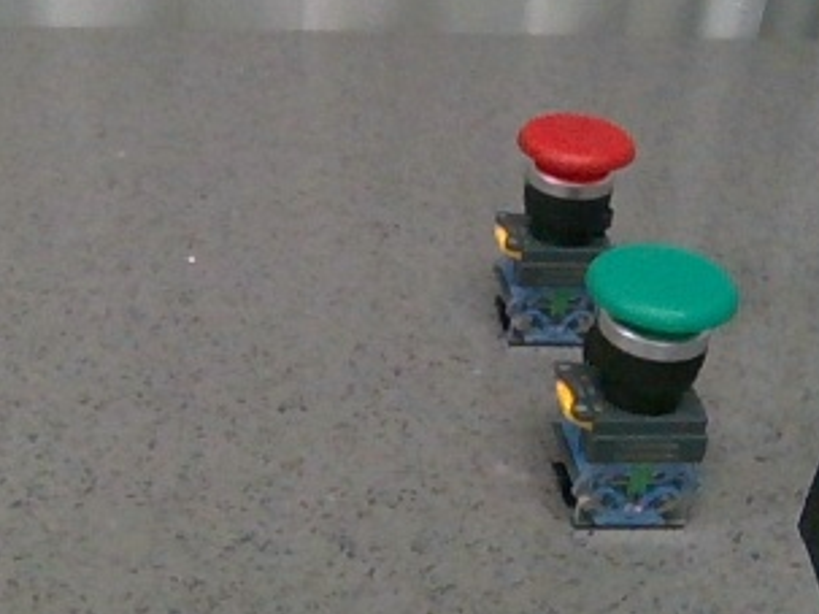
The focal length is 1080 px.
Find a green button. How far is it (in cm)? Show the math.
Location: (666, 293)
Opposite edges: (590, 290), (736, 290)
Span in pixels = 736 - 590 = 146 px
Actual span ~ 3.6 cm
Depth = focal length * actual span / span in pixels = 1080 * 3.6 / 146 = 26.6 cm
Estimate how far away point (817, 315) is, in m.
0.403
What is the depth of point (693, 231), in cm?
45.8
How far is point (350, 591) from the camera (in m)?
0.284
